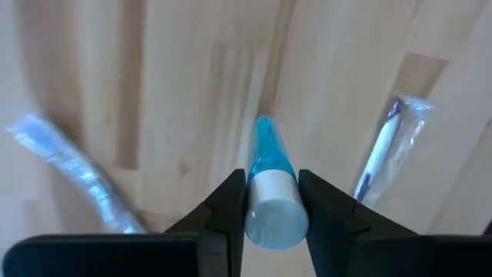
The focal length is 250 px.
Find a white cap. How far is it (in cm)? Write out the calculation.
Pixel: (277, 220)
Opposite edges: (277, 170), (277, 249)
Span in pixels = 249 − 170 = 79 px
Real span ≈ 2.9 cm
Depth = focal length × real span / span in pixels = 250 × 2.9 / 79 = 9.2 cm
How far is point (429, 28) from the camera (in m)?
0.17
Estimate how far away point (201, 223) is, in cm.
6.2
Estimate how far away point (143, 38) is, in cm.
17.4
